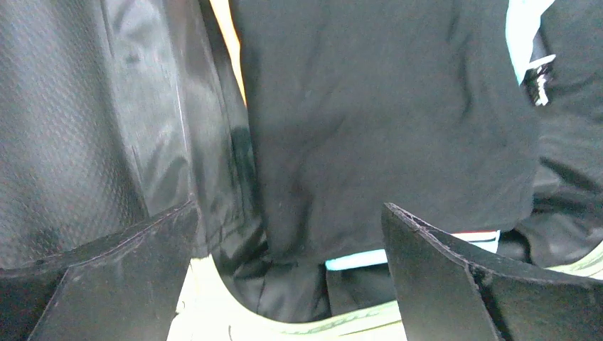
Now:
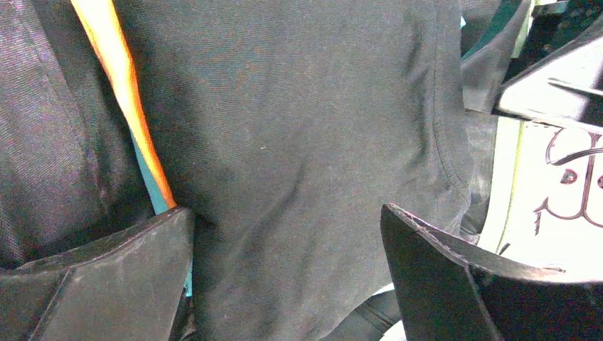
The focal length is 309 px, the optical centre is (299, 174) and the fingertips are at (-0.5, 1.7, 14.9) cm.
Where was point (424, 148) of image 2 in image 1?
[470, 104]
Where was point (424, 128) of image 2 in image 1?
[468, 88]
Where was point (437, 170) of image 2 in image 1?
[490, 128]
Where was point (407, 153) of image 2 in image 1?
[451, 111]
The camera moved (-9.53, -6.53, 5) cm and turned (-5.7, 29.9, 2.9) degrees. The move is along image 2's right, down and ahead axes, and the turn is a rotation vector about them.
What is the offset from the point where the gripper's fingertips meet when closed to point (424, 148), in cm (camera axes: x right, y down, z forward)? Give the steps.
Same point in image 1: (470, 104)
Lens distortion: small
Corrected for the turn = (470, 104) rotated by (5.7, -29.9, -2.9) degrees = (292, 77)
Parallax in x = 292 − 424 = -132 px
Pixels from centre = 292 − 299 = -7 px
Depth = (focal length × move right − pixels from centre × move ahead) ÷ parallax = (309 × (-9.53) − (-7) × 5) ÷ (-132) = (-2944.77 − (-35)) ÷ (-132) = -2909.77 ÷ (-132) = 22.0 cm
Right of the camera = (x − centre x) × depth ÷ focal length = (424 − 299) × 22.0 ÷ 309 = 8.9 cm
Down from the camera = (y − centre y) × depth ÷ focal length = (148 − 174) × 22.0 ÷ 309 = -1.9 cm
Offset = (right, down, depth) − fingertips = (8.9, -1.9, 22.0) − (-0.5, 1.7, 14.9) = (9.4, -3.6, 7.1) cm
Would the fingertips close on that exact spot? no
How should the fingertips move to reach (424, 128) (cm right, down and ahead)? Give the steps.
Same point in image 1: (468, 88)
Lens distortion: small
Corrected for the turn = (468, 88) rotated by (5.7, -29.9, -2.9) degrees = (290, 62)
Parallax in x = 290 − 424 = -134 px
Pixels from centre = 290 − 299 = -9 px
Depth = (focal length × move right − pixels from centre × move ahead) ÷ parallax = (309 × (-9.53) − (-9) × 5) ÷ (-134) = (-2944.77 − (-45)) ÷ (-134) = -2899.77 ÷ (-134) = 21.6 cm
Right of the camera = (x − centre x) × depth ÷ focal length = (424 − 299) × 21.6 ÷ 309 = 8.7 cm
Down from the camera = (y − centre y) × depth ÷ focal length = (128 − 174) × 21.6 ÷ 309 = -3.2 cm
Offset = (right, down, depth) − fingertips = (8.7, -3.2, 21.6) − (-0.5, 1.7, 14.9) = (9.2, -4.9, 6.7) cm
Would the fingertips close on that exact spot? no
